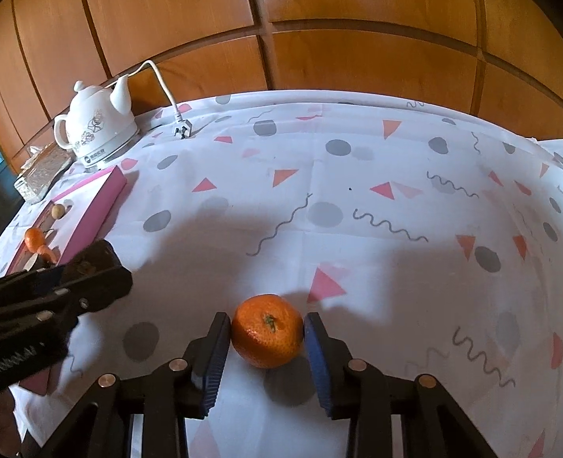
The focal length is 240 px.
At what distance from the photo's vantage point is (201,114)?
42.1cm

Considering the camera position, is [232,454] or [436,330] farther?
[436,330]

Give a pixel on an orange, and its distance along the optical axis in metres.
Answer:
[267,330], 0.105 metres

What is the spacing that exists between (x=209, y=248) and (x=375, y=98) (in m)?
0.369

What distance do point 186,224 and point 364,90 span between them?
36.7 centimetres

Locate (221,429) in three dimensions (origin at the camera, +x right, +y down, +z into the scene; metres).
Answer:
(-0.031, 0.106, 0.095)

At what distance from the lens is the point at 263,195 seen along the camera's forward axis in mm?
230

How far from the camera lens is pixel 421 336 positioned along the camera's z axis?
123 millimetres

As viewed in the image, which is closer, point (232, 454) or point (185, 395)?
point (185, 395)

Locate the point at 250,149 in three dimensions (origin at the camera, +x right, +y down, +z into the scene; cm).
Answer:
(-3.8, -10.1, 29.5)

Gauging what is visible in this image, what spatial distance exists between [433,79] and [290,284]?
0.424 meters

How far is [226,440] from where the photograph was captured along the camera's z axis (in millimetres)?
90

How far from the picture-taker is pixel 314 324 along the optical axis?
10.3 cm

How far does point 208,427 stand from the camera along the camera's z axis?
95 millimetres

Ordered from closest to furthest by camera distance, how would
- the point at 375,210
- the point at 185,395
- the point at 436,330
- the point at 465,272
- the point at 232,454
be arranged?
the point at 185,395
the point at 232,454
the point at 436,330
the point at 465,272
the point at 375,210

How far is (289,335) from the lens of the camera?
10.6 centimetres

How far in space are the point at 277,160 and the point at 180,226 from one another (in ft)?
0.428

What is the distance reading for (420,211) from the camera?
19.8cm
